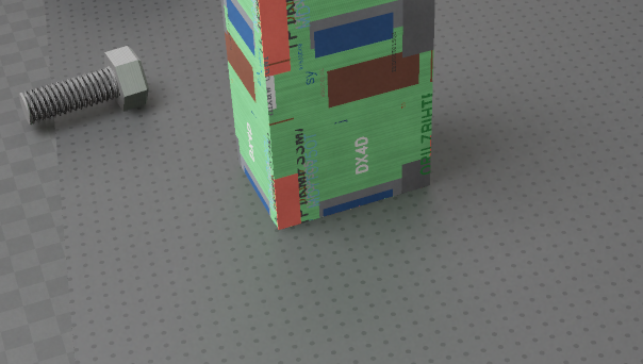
### Tell me how far into the scene the surface at (254, 28) sits, measured from the camera.
A: 91.1 cm B: 50.9 cm C: 162.7 cm D: 28.5 cm
B

### Tell me how far into the scene the surface at (275, 42) sits, measured from the camera.
A: 33.3 cm B: 21.8 cm C: 50.7 cm
C

### Tell me how far into the scene the bolt near (91, 88) sits, measured from the camera.
A: 64.9 cm B: 136.4 cm
A

### Tell me how far into the scene the surface at (342, 20) sits, measured from the camera.
A: 51.4 cm B: 31.0 cm C: 85.4 cm D: 141.7 cm
A

### Tell me how far into the scene the surface at (318, 166) sits, measured from the camera.
A: 30.7 cm B: 16.9 cm C: 101.8 cm D: 55.9 cm
D

### Tell me how far into the scene the surface at (116, 66) sits, measured from the camera.
A: 64.5 cm B: 38.4 cm
A

### The surface at (506, 265) is how far from the camera?
A: 27.6 cm B: 7.0 cm C: 54.7 cm D: 13.9 cm
C

